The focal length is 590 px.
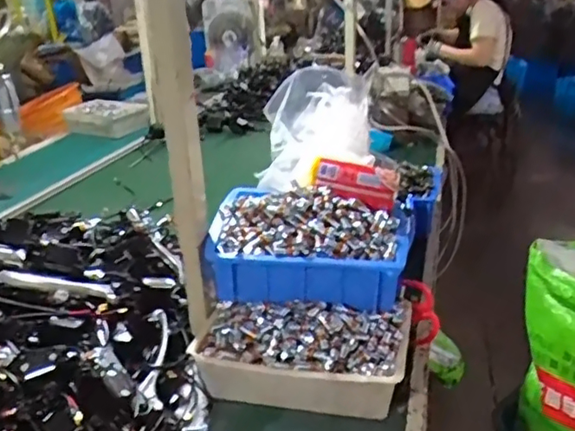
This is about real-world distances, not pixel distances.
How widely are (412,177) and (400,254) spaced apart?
498 millimetres

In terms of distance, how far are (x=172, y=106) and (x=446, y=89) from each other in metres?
1.753

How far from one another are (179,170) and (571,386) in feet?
2.207

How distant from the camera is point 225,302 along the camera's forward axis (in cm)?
75.4

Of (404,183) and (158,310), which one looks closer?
(158,310)

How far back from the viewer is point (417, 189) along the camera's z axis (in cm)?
115.2

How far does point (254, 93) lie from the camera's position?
94.58 inches

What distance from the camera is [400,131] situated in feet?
6.097

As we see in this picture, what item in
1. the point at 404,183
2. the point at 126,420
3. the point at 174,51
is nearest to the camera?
the point at 126,420

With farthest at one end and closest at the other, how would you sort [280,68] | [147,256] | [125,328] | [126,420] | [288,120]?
[280,68], [288,120], [147,256], [125,328], [126,420]

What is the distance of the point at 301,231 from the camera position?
2.367ft

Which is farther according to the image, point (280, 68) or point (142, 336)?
point (280, 68)

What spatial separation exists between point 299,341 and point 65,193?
0.955m

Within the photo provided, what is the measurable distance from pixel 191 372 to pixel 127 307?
0.118 metres

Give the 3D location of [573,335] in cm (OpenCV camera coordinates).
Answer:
(44.1, 18.5, 90.5)

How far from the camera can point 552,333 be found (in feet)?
3.093

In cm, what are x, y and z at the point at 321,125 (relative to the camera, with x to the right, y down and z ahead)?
(5.3, -14.0, 91.1)

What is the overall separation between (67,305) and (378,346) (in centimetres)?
38.3

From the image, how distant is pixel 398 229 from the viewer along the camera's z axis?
29.37 inches

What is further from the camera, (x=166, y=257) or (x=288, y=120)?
(x=288, y=120)

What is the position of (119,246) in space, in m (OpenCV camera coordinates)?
(-0.236, 0.043, 0.826)

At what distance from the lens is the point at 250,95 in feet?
7.926

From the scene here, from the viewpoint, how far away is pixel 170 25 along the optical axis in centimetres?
63.8
